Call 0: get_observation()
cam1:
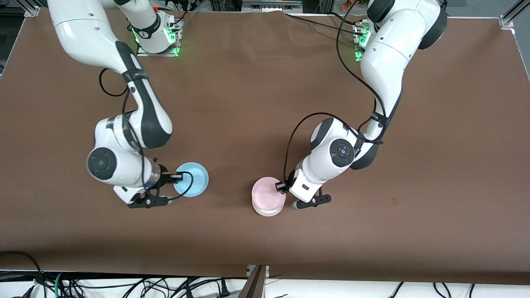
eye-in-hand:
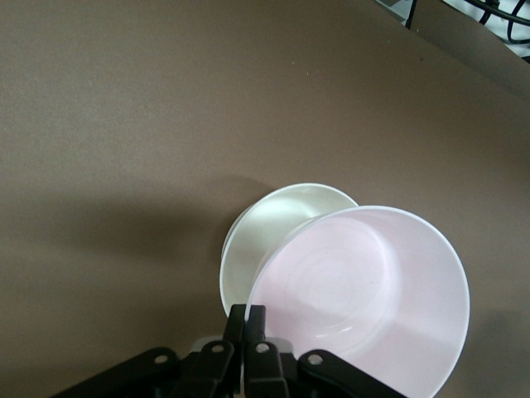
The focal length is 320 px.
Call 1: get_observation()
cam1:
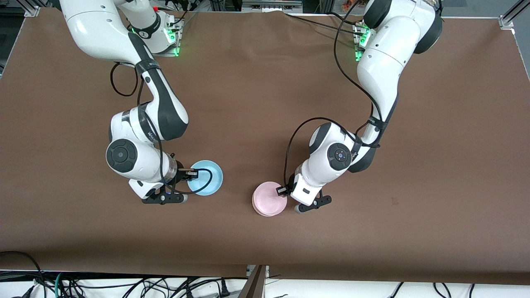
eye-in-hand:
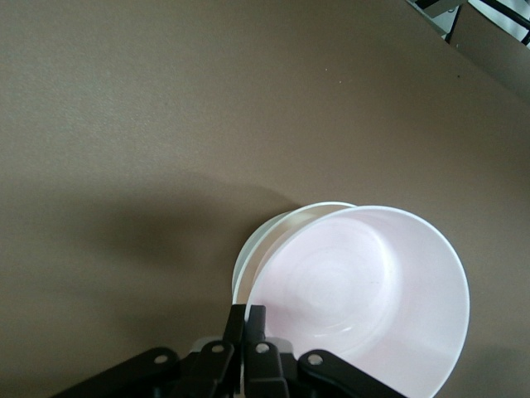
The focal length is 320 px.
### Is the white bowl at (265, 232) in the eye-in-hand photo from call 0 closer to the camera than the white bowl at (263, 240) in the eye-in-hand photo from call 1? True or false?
False.

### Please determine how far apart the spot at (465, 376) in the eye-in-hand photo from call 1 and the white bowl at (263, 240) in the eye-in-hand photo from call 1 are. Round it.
Around 11 inches.

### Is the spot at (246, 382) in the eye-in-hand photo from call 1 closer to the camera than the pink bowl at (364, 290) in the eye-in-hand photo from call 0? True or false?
True.

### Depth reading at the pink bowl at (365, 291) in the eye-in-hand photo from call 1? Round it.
Around 8 inches.

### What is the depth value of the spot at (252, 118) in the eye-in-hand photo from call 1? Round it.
Around 8 inches.

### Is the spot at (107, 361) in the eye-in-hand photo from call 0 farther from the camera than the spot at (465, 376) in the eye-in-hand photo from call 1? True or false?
False.

